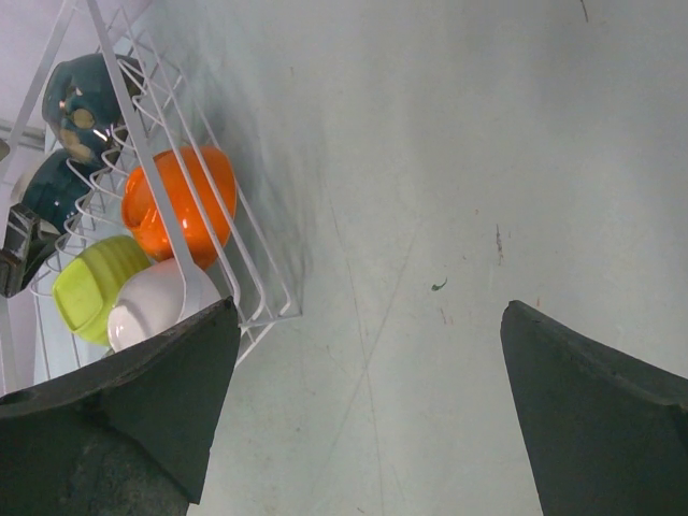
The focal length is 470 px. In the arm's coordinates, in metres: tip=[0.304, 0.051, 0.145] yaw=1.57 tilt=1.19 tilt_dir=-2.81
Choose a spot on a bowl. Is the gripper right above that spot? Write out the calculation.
Bowl: at (89, 282)
Spot straight below the gripper: (528, 322)
Error right in the picture ≈ -0.366 m
Error up in the picture ≈ 0.042 m
Picture right, in the arm's axes = (cos(yaw), sin(yaw)) = (cos(1.57), sin(1.57)) = (0.001, 1.000)
Picture up, in the arm's axes = (-sin(yaw), cos(yaw)) = (-1.000, 0.001)
Move = error right * picture right + error up * picture up = -0.366 * (0.001, 1.000) + 0.042 * (-1.000, 0.001) = (-0.042, -0.366) m
Target = tip + move = (0.304, 0.051) + (-0.042, -0.366) = (0.262, -0.315) m
Distance to move = sqrt((-0.042)^2 + (-0.366)^2) = 0.368 m
Lined up (within 0.02 m)? 0.368 >= 0.02, so no
